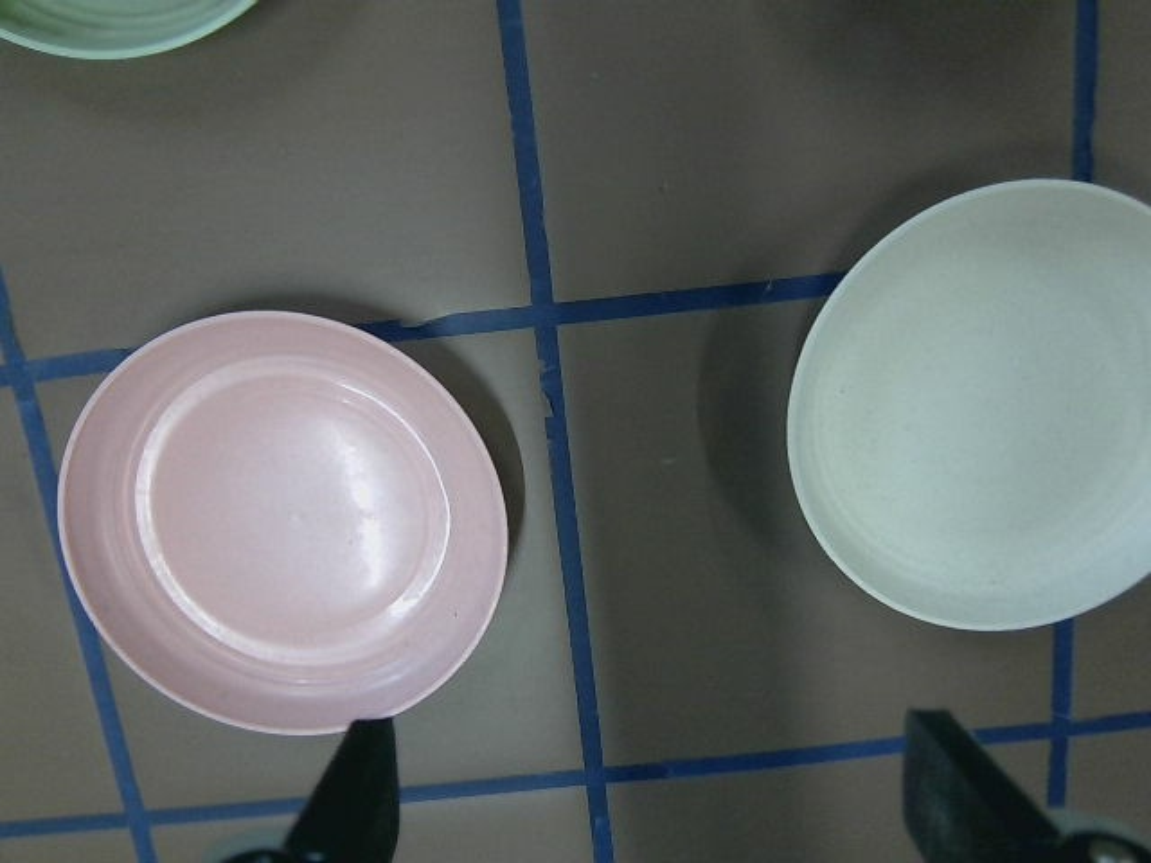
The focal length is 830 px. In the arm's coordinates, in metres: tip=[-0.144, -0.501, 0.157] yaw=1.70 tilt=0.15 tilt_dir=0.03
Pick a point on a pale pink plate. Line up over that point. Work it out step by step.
Pale pink plate: at (285, 520)
Spot straight below the gripper: (616, 453)
Error right in the image ~ -0.138 m
Error up in the image ~ -0.024 m
Image right, in the arm's axes = (cos(yaw), sin(yaw)) = (cos(1.70), sin(1.70)) = (-0.129, 0.992)
Image up, in the arm's axes = (-sin(yaw), cos(yaw)) = (-0.992, -0.129)
Move = error right * image right + error up * image up = -0.138 * (-0.129, 0.992) + (-0.024) * (-0.992, -0.129) = (0.042, -0.134) m
Target = tip + move = (-0.144, -0.501) + (0.042, -0.134) = (-0.102, -0.635) m
Length of the move = sqrt(0.042**2 + (-0.134)**2) = 0.140 m
Lined up already (within 0.02 m)? 0.140 >= 0.02, so no
